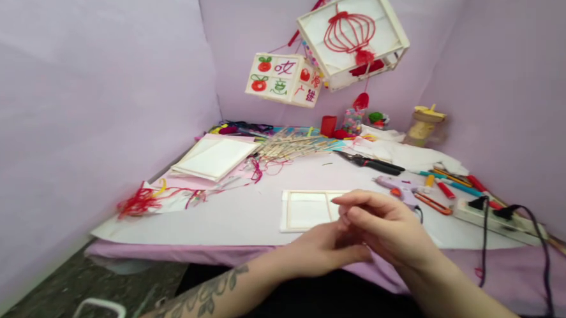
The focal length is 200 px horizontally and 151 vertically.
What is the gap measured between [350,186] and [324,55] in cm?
41.9

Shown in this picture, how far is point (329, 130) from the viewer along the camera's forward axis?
71.8 cm

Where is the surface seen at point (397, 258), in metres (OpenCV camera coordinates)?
(0.120, 0.137, 0.208)

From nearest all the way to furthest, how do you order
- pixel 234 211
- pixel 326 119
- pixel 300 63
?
pixel 234 211 < pixel 300 63 < pixel 326 119

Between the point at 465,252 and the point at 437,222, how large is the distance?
68 mm

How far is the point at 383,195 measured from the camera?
224 millimetres

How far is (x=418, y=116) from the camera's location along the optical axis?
57.0 centimetres

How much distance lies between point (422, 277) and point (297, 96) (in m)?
0.521

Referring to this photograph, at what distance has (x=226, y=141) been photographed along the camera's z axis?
0.623 metres

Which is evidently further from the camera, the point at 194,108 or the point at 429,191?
the point at 194,108

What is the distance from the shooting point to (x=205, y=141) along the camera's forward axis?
625 mm

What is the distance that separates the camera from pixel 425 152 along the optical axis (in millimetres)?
566

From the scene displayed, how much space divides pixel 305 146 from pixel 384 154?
250 mm

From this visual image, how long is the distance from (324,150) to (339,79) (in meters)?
0.303

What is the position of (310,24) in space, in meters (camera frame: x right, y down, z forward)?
(0.066, -0.419, 0.430)

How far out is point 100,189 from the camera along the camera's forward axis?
0.387 metres

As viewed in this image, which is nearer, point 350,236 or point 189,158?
point 350,236

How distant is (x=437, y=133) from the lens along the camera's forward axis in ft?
1.835

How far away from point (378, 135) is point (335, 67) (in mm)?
385

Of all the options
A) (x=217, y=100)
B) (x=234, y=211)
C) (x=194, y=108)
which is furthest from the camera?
(x=217, y=100)

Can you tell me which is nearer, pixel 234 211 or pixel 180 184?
pixel 234 211

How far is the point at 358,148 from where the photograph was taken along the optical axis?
0.641 metres

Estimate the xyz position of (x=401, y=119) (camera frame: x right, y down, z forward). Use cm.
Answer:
(48.1, -21.2, 74.4)
